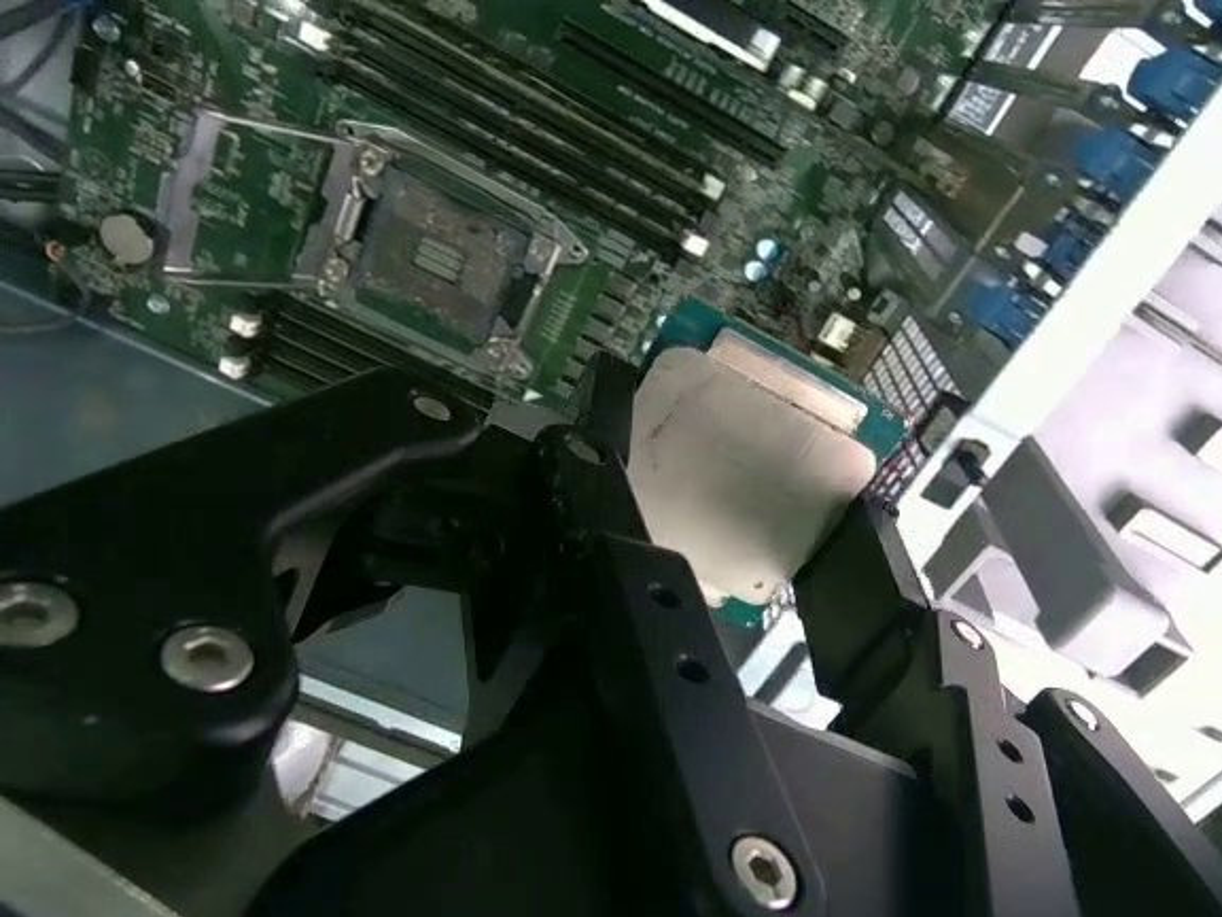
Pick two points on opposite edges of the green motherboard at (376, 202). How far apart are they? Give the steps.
Real size ~ 32.2 cm
Edges: (62, 202), (881, 202)
Size in the image = 881 - 62 = 819 px
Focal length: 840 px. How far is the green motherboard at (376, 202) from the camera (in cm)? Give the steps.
Distance = focal length * real size / size in the image = 840 * 32.2 / 819 = 33.0 cm
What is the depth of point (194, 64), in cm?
30.3
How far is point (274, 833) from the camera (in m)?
0.062
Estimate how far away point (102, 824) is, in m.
0.057
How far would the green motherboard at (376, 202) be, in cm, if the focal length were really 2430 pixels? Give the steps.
Distance = focal length * real size / size in the image = 2430 * 32.2 / 819 = 95.5 cm
